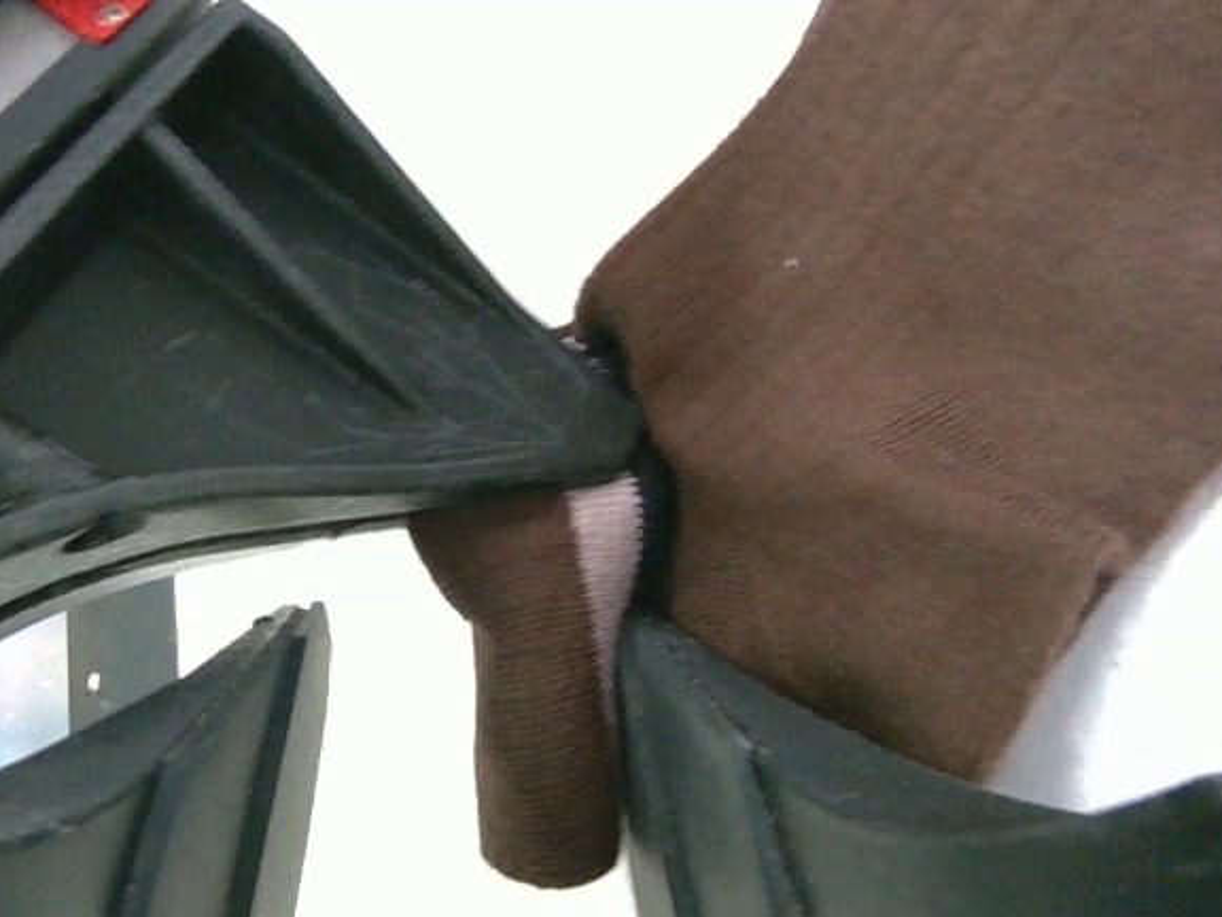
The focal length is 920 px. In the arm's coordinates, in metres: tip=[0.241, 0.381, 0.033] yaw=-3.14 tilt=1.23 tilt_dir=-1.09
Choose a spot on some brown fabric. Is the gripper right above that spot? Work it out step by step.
Brown fabric: at (1010, 264)
Spot straight below the gripper: (579, 621)
Gap right in the image: about 0.077 m
Gap up in the image: about 0.042 m
Image right, in the arm's axes = (cos(yaw), sin(yaw)) = (cos(-3.14), sin(-3.14)) = (-1.000, -0.002)
Image up, in the arm's axes = (-sin(yaw), cos(yaw)) = (0.002, -1.000)
Move = gap right * image right + gap up * image up = 0.077 * (-1.000, -0.002) + 0.042 * (0.002, -1.000) = (-0.077, -0.042) m
Target = tip + move = (0.241, 0.381) + (-0.077, -0.042) = (0.164, 0.339) m
Distance to move = sqrt((-0.077)^2 + (-0.042)^2) = 0.088 m
Lined up (within 0.02 m)? 0.088 >= 0.02, so no
